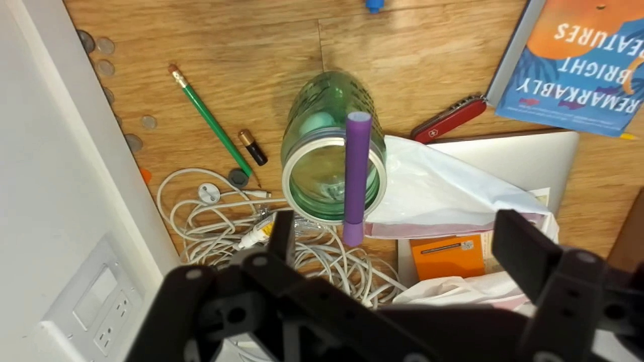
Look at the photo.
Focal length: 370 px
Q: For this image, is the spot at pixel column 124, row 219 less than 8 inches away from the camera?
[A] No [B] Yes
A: [A] No
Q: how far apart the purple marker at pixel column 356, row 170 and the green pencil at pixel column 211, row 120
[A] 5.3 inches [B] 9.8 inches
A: [B] 9.8 inches
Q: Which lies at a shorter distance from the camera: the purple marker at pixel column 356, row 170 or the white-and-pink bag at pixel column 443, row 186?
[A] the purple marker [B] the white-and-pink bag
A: [A] the purple marker
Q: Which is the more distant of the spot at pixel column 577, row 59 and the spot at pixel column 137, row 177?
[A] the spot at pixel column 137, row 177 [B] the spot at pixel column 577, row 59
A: [A] the spot at pixel column 137, row 177
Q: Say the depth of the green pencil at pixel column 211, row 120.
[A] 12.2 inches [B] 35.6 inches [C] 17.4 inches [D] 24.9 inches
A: [C] 17.4 inches
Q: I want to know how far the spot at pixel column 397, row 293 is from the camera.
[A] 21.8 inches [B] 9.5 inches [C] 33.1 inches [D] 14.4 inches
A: [A] 21.8 inches
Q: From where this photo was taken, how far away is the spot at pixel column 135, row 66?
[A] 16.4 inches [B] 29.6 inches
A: [A] 16.4 inches
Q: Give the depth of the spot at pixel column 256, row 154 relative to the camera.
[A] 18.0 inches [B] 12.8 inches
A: [A] 18.0 inches
